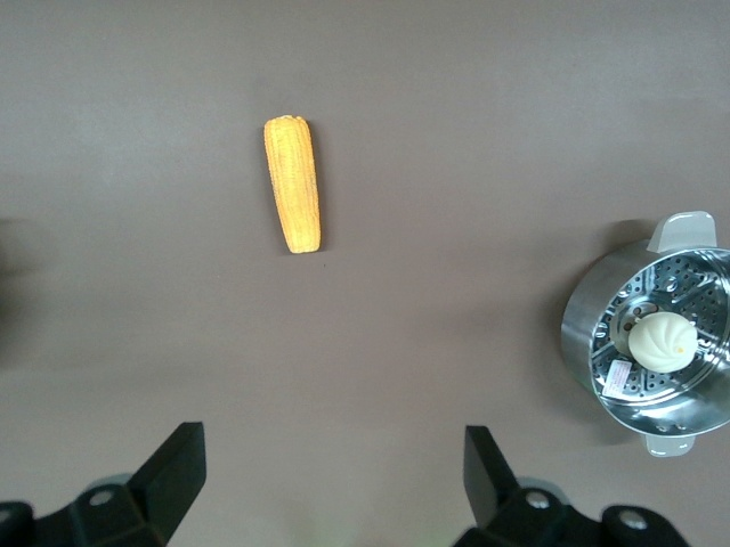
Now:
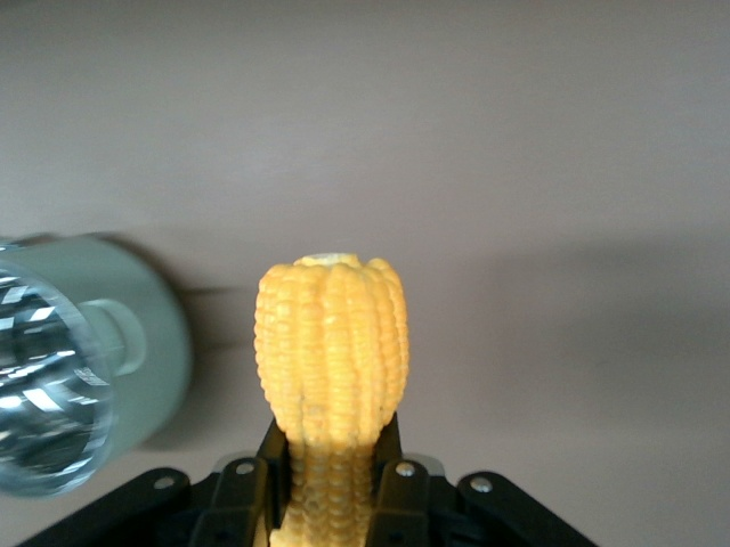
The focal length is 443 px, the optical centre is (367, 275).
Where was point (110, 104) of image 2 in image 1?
out of view
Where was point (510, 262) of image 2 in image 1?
[250, 192]
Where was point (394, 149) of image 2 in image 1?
[149, 100]
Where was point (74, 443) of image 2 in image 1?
out of view
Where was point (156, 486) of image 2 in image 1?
on the gripper
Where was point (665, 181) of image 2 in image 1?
[352, 128]
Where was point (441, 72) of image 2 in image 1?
[181, 38]
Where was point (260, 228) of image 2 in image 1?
[37, 168]
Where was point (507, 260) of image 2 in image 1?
[247, 190]
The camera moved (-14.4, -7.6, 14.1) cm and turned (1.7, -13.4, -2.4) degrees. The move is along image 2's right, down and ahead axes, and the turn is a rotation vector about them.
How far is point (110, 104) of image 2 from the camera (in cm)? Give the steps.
Same point in image 1: out of view, so can't triangulate
Depth ≈ 46.6 cm
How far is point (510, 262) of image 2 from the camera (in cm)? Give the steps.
Same point in image 1: (250, 192)
Lens distortion: small
Without the rotation = (250, 192) rotated by (-1.7, 13.4, 2.4) degrees = (360, 205)
Disparity in x = 360 - 510 = -150 px
Pixels from centre = 360 - 367 = -7 px
Depth = (focal length · move right - pixels from centre · move ahead) / disparity = (443 · (-14.4) - (-7) · 14.1) / (-150) = (-6379.2 - (-98.7)) / (-150) = -6280.5 / (-150) = 41.9 cm
